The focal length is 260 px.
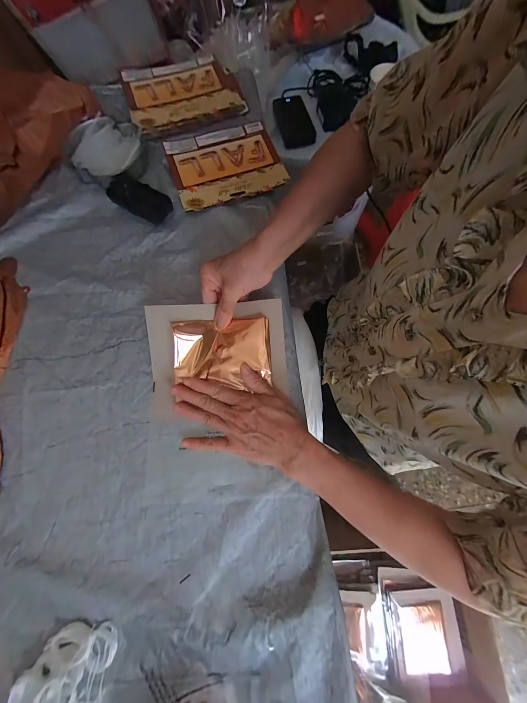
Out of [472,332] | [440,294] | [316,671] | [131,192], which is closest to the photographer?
[472,332]

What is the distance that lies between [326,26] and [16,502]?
1234 millimetres

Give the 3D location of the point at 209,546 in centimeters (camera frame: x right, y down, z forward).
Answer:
(-6.7, 24.0, 31.9)

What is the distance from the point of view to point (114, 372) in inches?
15.24

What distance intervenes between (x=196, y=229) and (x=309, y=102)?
576 millimetres

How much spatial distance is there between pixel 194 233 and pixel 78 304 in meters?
0.219

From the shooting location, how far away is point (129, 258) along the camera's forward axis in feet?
1.456

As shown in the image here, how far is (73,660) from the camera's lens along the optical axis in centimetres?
27.6

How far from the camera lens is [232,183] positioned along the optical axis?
0.475 metres

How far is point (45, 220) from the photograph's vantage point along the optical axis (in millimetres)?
457

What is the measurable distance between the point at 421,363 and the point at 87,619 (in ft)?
1.516

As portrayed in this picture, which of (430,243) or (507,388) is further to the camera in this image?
(430,243)

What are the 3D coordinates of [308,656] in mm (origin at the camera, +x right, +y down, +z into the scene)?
(49, 330, 277)

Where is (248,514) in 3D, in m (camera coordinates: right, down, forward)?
(-0.019, 0.208, 0.330)

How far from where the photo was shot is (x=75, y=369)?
1.279 feet

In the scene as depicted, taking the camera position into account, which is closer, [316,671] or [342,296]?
[316,671]

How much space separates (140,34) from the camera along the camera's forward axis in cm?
88.4

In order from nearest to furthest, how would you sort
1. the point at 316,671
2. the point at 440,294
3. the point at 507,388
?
1. the point at 507,388
2. the point at 440,294
3. the point at 316,671

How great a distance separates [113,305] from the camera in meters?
0.419

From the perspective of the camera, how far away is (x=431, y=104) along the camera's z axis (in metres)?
0.249

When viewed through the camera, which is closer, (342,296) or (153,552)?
(153,552)

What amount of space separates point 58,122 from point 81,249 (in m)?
0.291

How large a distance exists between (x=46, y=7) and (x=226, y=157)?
91.1cm
